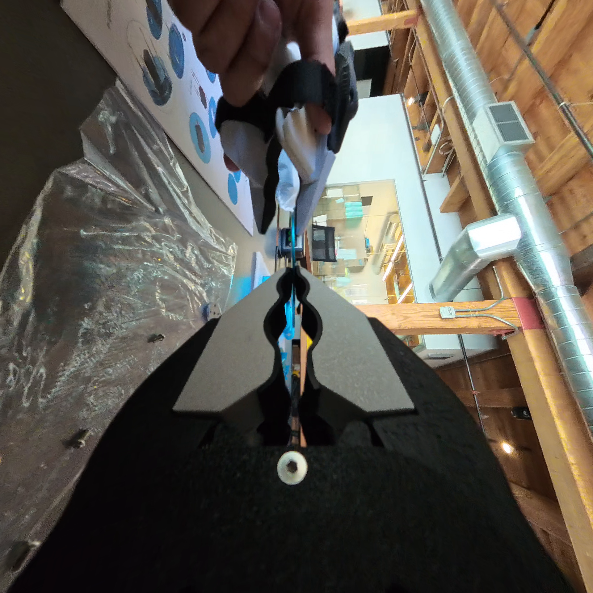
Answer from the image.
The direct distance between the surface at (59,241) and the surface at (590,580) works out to 3608mm.
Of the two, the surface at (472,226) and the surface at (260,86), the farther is the surface at (472,226).
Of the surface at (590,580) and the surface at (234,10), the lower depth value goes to the surface at (234,10).
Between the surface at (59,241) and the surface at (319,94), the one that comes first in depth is the surface at (59,241).
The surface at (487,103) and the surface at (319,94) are 3970mm apart.
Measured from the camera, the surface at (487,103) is 2804mm away.
